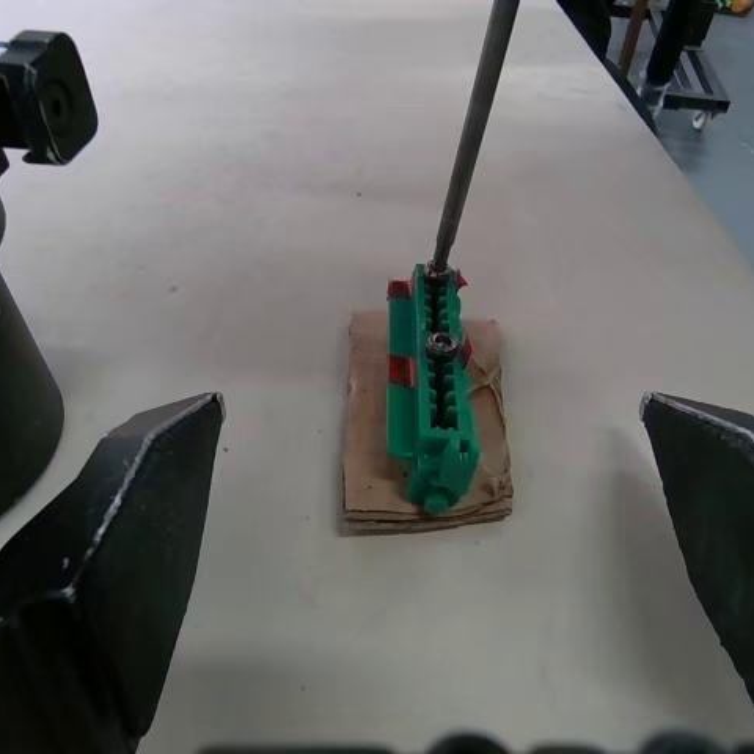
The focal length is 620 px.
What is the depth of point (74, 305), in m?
0.13
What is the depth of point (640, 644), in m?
0.09
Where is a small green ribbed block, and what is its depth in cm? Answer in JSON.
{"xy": [429, 415], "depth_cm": 9.6}
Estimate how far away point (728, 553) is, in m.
0.07
